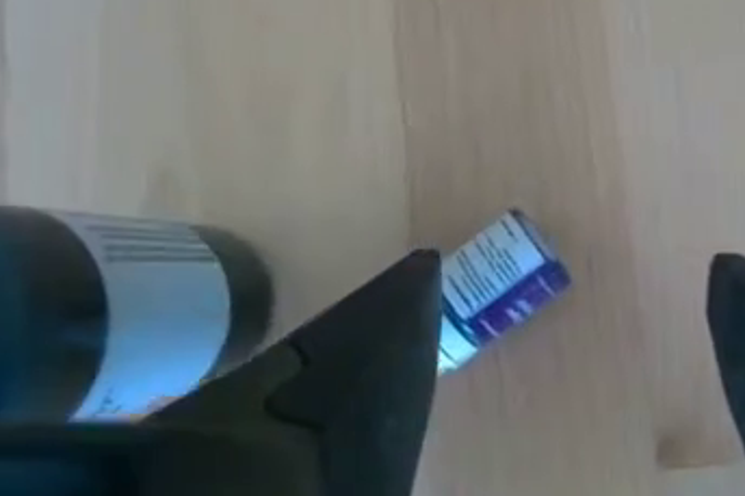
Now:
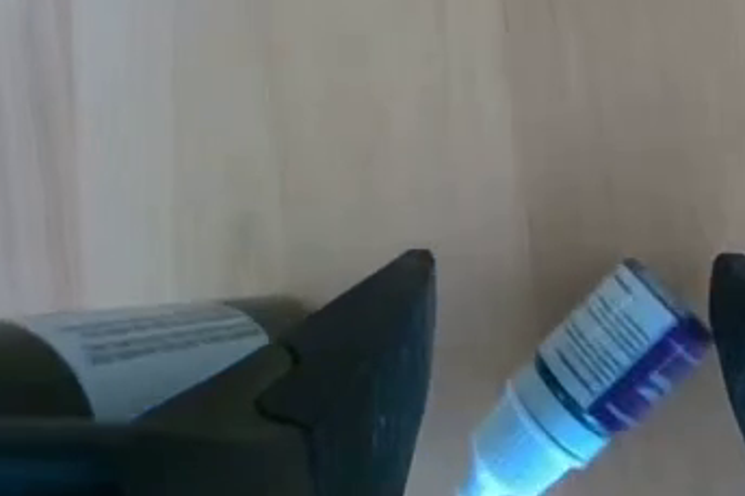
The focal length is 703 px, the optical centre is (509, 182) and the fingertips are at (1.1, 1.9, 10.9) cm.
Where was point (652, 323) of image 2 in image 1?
[525, 260]
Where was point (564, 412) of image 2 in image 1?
[448, 323]
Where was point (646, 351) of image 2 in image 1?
[517, 281]
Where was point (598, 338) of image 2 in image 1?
[482, 268]
